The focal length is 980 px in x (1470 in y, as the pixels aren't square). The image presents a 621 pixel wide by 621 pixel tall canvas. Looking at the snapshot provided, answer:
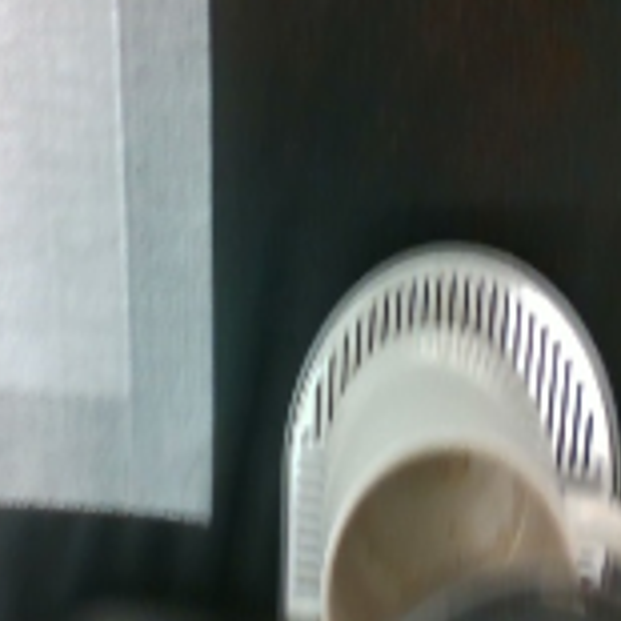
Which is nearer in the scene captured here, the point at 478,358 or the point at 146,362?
the point at 478,358

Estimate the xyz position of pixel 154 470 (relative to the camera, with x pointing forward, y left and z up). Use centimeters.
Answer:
(48.1, 7.7, -5.3)

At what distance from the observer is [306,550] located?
0.458m

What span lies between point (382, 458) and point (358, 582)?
84 millimetres

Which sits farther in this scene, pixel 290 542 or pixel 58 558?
pixel 58 558

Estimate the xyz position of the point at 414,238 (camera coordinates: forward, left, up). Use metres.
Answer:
(0.450, -0.047, 0.022)

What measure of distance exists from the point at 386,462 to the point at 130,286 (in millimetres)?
167

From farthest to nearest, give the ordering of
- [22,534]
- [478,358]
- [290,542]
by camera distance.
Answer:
1. [22,534]
2. [290,542]
3. [478,358]

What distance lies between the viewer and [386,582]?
443mm

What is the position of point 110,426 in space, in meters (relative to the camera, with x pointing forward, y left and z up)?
(0.480, 0.099, -0.038)

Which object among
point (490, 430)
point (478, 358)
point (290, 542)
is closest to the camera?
point (490, 430)

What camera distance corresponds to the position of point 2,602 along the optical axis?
19.70 inches

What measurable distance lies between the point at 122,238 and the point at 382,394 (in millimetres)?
137

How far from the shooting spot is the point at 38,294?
47.0cm

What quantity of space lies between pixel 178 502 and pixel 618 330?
21.4 cm

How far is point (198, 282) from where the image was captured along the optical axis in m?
0.462

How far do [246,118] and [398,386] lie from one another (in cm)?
11.0

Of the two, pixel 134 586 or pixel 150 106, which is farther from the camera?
pixel 134 586

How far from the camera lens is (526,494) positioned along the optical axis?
42.6 centimetres

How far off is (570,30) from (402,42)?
0.071 meters

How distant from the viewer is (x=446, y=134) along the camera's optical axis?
0.442 m

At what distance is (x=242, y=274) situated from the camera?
45.9 centimetres

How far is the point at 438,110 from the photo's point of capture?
0.440 m
